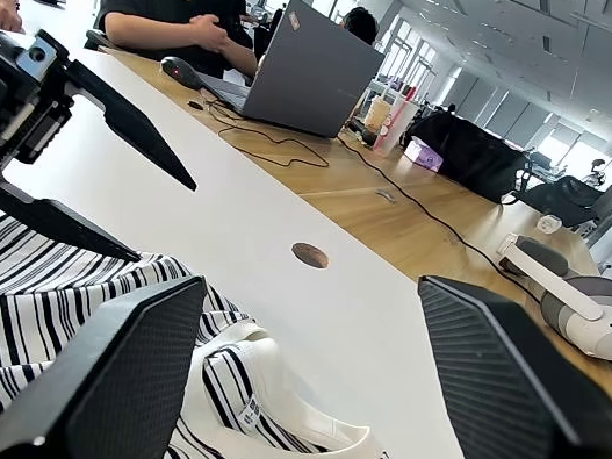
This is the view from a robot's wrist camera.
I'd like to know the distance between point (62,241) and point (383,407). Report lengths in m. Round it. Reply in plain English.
From point (62,241) to point (383,407) it is 0.24m.
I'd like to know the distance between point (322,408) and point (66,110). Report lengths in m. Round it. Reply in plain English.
From point (322,408) to point (66,110) it is 0.24m.
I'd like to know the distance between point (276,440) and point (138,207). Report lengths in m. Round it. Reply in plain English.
From point (276,440) to point (138,207) it is 0.26m.
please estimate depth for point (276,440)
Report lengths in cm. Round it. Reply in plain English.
The range from the camera to point (276,440) is 20cm.
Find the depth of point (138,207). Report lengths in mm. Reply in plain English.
The camera is separated from point (138,207) by 356mm.
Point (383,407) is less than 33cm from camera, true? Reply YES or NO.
YES.
